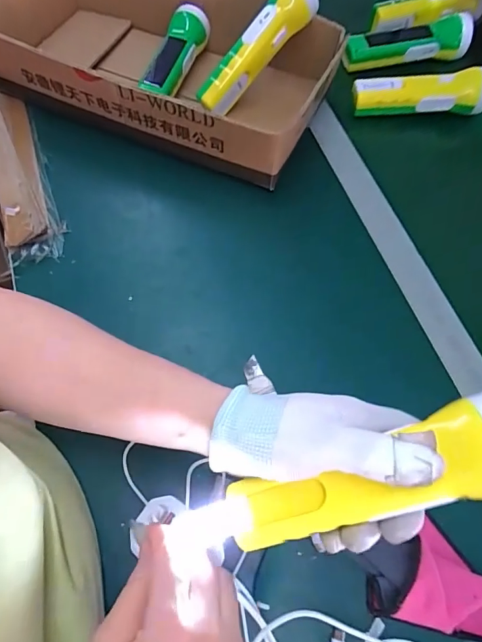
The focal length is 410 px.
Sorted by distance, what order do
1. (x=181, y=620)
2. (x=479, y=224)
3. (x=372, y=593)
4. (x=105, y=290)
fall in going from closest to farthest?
(x=181, y=620) → (x=372, y=593) → (x=105, y=290) → (x=479, y=224)

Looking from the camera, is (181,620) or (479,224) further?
(479,224)

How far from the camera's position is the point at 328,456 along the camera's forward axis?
0.703ft

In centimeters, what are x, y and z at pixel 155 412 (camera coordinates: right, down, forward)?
(-5.6, 6.0, 25.5)

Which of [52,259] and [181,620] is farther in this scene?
[52,259]

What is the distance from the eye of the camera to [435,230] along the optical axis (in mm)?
729

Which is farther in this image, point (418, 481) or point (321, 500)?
point (321, 500)

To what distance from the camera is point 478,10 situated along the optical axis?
2.279 feet

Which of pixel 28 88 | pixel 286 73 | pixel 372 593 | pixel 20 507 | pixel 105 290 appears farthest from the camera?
pixel 286 73

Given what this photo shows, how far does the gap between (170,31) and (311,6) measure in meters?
0.18

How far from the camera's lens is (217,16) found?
1.945 feet

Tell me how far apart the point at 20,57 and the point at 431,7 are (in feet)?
1.94

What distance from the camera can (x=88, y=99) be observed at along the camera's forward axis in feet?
1.59

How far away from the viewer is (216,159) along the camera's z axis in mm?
488

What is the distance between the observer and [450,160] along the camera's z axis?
64.7 centimetres

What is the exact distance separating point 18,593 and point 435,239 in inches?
29.85

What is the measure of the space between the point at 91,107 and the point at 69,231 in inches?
6.15

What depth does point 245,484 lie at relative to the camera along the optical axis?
0.828 ft

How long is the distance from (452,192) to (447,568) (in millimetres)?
567

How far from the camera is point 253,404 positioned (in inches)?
9.65

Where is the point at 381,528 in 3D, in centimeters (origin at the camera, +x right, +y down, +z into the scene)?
(7.8, 11.8, 22.7)

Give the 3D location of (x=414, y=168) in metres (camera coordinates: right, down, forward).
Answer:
(0.261, -0.228, 0.656)

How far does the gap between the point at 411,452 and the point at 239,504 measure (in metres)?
0.11
